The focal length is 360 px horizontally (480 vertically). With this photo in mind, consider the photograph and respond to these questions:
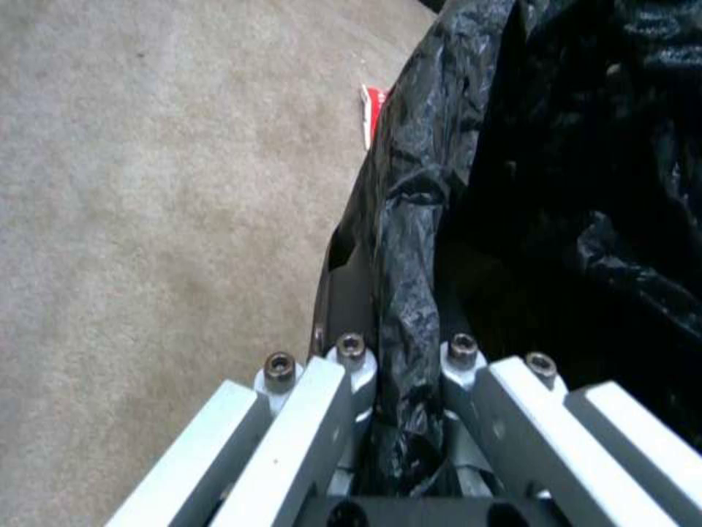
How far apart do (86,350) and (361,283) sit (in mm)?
370

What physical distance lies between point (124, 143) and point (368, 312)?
0.509 meters

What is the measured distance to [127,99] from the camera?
0.520 metres

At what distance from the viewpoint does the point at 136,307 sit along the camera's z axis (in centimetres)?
40.0

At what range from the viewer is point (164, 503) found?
0.060 meters

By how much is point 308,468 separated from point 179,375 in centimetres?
37.4

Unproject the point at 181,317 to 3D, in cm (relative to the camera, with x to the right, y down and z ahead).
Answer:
(-19.9, 4.7, 41.8)

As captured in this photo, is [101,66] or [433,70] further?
[101,66]

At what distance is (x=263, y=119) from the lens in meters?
0.636

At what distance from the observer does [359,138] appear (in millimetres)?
744

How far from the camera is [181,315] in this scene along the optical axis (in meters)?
0.419

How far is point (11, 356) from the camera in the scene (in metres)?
0.330

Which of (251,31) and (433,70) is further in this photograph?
(251,31)

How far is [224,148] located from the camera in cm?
56.2

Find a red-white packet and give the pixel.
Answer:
(372, 110)

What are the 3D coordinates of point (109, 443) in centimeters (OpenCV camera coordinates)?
(-22.9, 12.7, 33.5)

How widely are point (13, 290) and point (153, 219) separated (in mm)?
147
